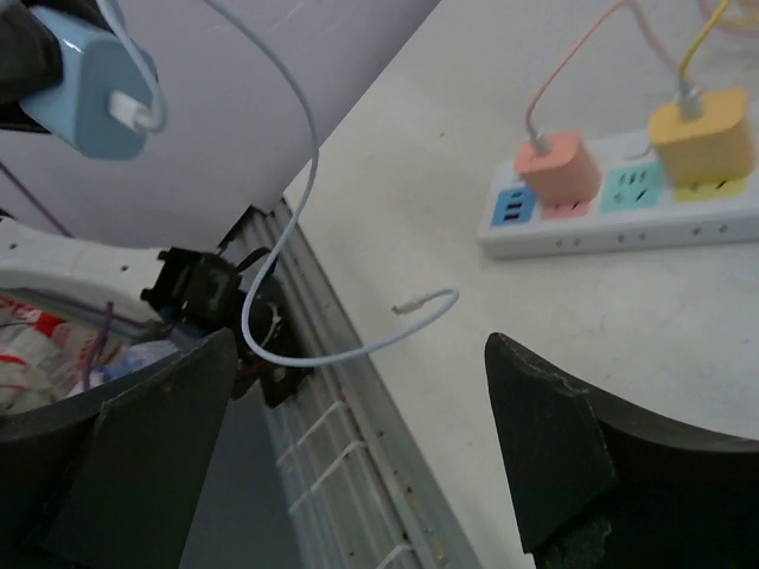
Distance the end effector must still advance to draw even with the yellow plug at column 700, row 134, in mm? 129
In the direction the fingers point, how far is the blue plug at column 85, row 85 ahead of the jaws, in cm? 7.1
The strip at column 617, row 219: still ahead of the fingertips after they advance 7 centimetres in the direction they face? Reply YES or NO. YES
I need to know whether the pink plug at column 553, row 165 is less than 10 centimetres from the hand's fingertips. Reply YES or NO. NO
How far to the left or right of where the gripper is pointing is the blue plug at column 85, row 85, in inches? left by 3.7
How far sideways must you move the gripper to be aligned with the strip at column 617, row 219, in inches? right by 6.1
